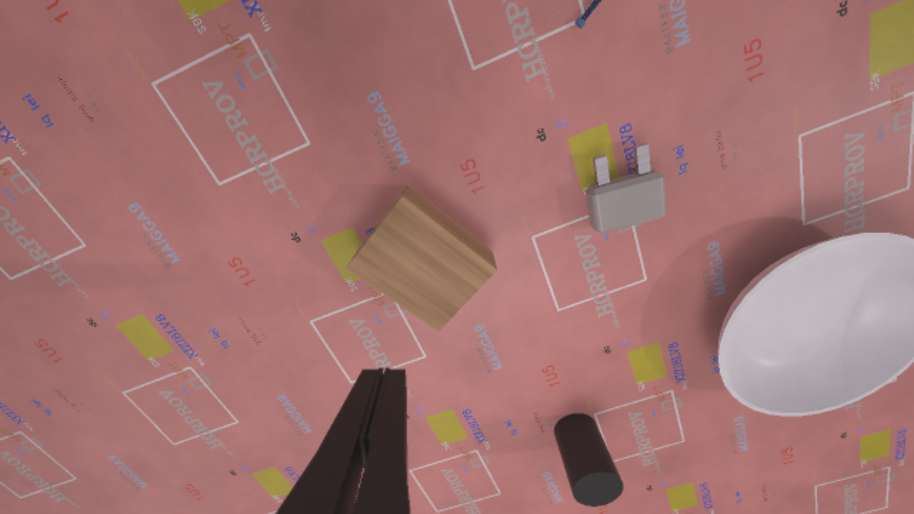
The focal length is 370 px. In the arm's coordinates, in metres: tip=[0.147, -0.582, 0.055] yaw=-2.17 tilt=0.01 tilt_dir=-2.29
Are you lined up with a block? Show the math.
Block: pixel (423, 260)
Where the gripper would land: (407, 286)
Offset right in the picture ≈ 0.010 m
Offset up in the picture ≈ 0.016 m
Picture right, in the arm's axes = (cos(yaw), sin(yaw)) = (cos(-2.17), sin(-2.17)) = (-0.564, -0.826)
Picture up, in the arm's axes = (-sin(yaw), cos(yaw)) = (0.826, -0.564)
Move = offset right · picture right + offset up · picture up = 0.010 · (-0.564, -0.826) + 0.016 · (0.826, -0.564) = (0.008, -0.017) m
Goal = tip + move = (0.147, -0.582) + (0.008, -0.017) = (0.155, -0.599) m
Length of the move = √(0.008² + (-0.017)²) = 0.019 m
Lined up (within 0.02 m)? 0.019 < 0.02, so yes
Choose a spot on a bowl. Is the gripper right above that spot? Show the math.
Bowl: pixel (821, 326)
Where the gripper would land: (407, 286)
Offset right in the picture ≈ 0.271 m
Offset up in the picture ≈ -0.041 m
Picture right, in the arm's axes = (cos(yaw), sin(yaw)) = (cos(-2.17), sin(-2.17)) = (-0.564, -0.826)
Picture up, in the arm's axes = (-sin(yaw), cos(yaw)) = (0.826, -0.564)
Move = offset right · picture right + offset up · picture up = 0.271 · (-0.564, -0.826) + (-0.041) · (0.826, -0.564) = (-0.187, -0.201) m
Goal = tip + move = (0.147, -0.582) + (-0.187, -0.201) = (-0.040, -0.783) m
Length of the move = √((-0.187)² + (-0.201)²) = 0.275 m
Lined up (within 0.02 m)? 0.275 ≥ 0.02, so no
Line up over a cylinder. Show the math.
Cylinder: pixel (587, 461)
Where the gripper would land: (407, 286)
Offset right in the picture ≈ 0.114 m
Offset up in the picture ≈ -0.122 m
Picture right, in the arm's axes = (cos(yaw), sin(yaw)) = (cos(-2.17), sin(-2.17)) = (-0.564, -0.826)
Picture up, in the arm's axes = (-sin(yaw), cos(yaw)) = (0.826, -0.564)
Move = offset right · picture right + offset up · picture up = 0.114 · (-0.564, -0.826) + (-0.122) · (0.826, -0.564) = (-0.165, -0.025) m
Goal = tip + move = (0.147, -0.582) + (-0.165, -0.025) = (-0.018, -0.607) m
Length of the move = √((-0.165)² + (-0.025)²) = 0.167 m
Lined up before the move (within 0.02 m)? 0.167 ≥ 0.02, so no
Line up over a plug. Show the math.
Plug: pixel (626, 194)
Where the gripper would land: (407, 286)
Offset right in the picture ≈ 0.119 m
Offset up in the picture ≈ 0.050 m
Picture right, in the arm's axes = (cos(yaw), sin(yaw)) = (cos(-2.17), sin(-2.17)) = (-0.564, -0.826)
Picture up, in the arm's axes = (-sin(yaw), cos(yaw)) = (0.826, -0.564)
Move = offset right · picture right + offset up · picture up = 0.119 · (-0.564, -0.826) + 0.050 · (0.826, -0.564) = (-0.026, -0.126) m
Goal = tip + move = (0.147, -0.582) + (-0.026, -0.126) = (0.121, -0.708) m
Length of the move = √((-0.026)² + (-0.126)²) = 0.129 m
Lined up before the move (within 0.02 m)? 0.129 ≥ 0.02, so no
